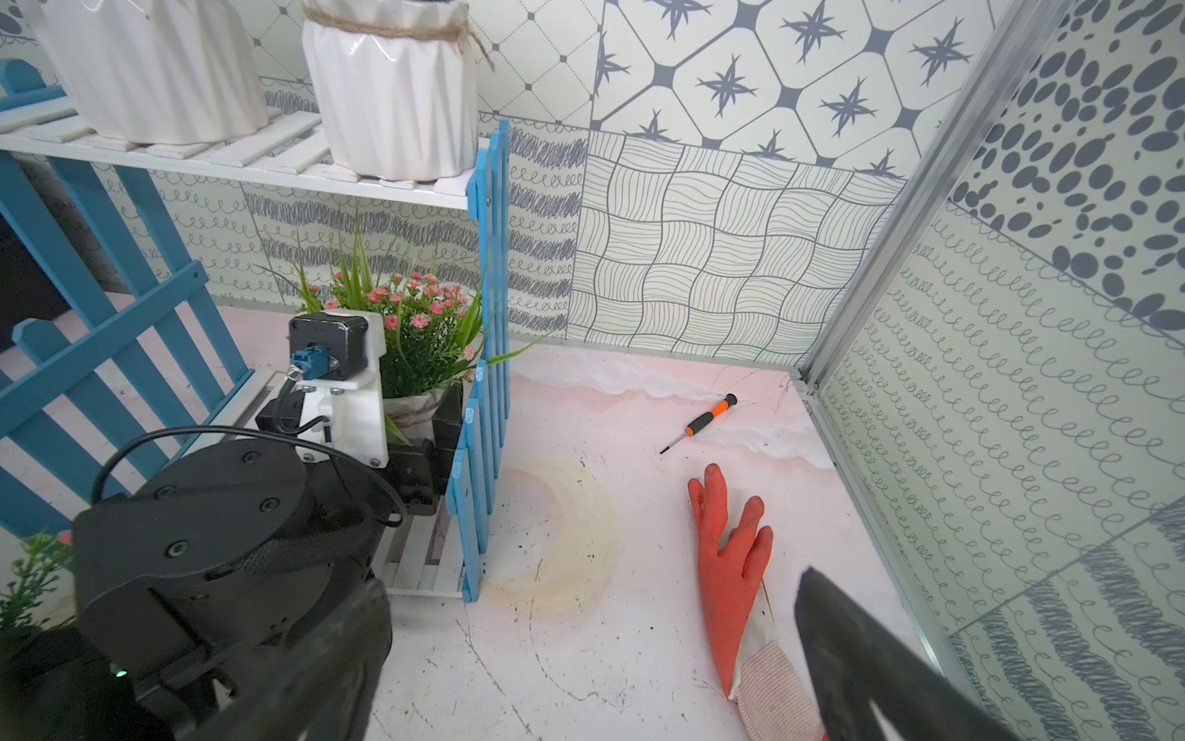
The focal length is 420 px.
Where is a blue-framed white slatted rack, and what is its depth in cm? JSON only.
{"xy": [281, 152], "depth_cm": 25.6}
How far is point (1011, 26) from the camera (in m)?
0.397
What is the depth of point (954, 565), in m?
0.424
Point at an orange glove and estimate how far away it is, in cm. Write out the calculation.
Pixel: (730, 569)
Edge pixels: (699, 581), (762, 574)
Apparent size = sqrt((762 - 699)^2 + (581 - 574)^2) = 63 px
True size: about 5.5 cm
Depth = focal length * true size / apparent size = 420 * 5.5 / 63 = 36.7 cm
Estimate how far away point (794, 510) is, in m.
0.452
